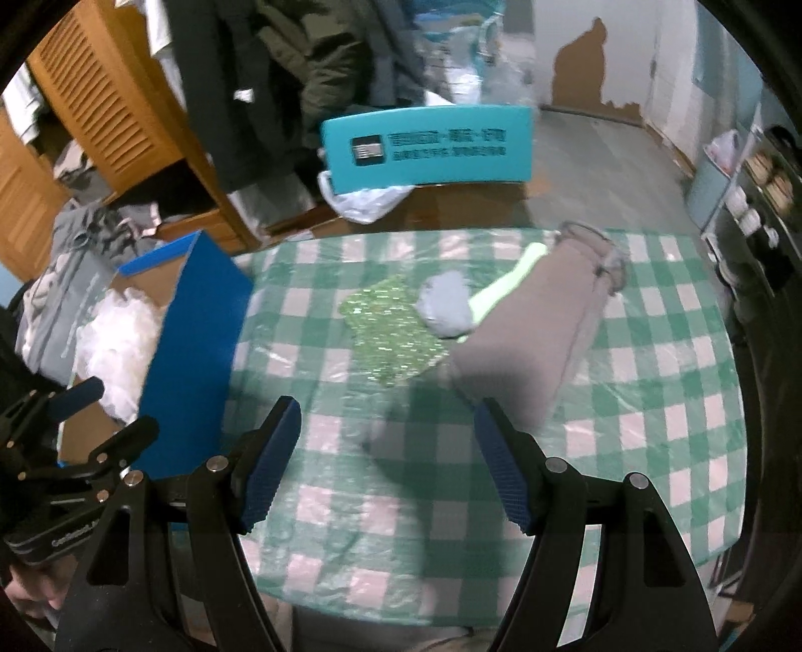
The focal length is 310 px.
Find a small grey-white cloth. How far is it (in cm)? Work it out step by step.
Pixel: (444, 309)
Opposite edges: (434, 276), (456, 336)
Apparent span = √((456 − 434)² + (336 − 276)²) = 64 px
Real span ≈ 5.8 cm
Distance = focal length × real span / apparent span = 310 × 5.8 / 64 = 28.1 cm
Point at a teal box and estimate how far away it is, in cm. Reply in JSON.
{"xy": [413, 146], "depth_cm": 43.3}
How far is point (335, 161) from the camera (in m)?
0.462
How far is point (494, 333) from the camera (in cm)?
26.1
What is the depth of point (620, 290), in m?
0.275
